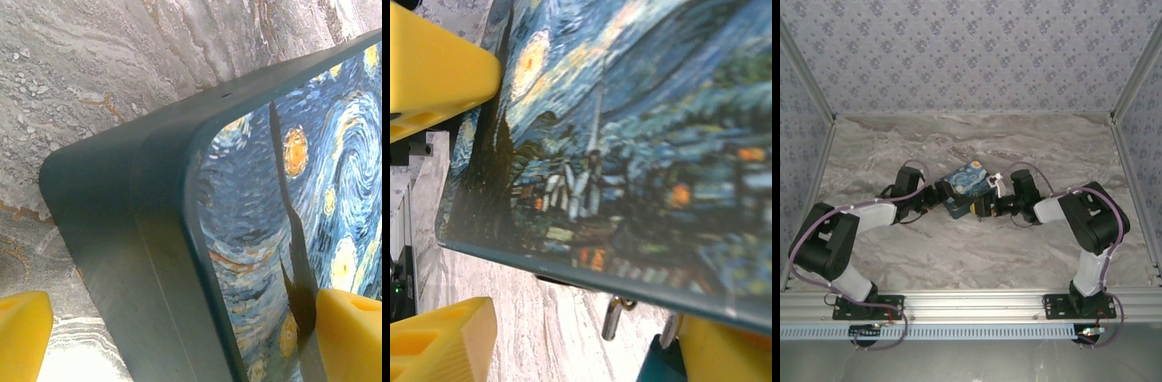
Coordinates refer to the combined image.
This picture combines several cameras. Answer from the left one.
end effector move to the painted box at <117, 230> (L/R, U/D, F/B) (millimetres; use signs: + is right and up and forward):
-15, +30, -5
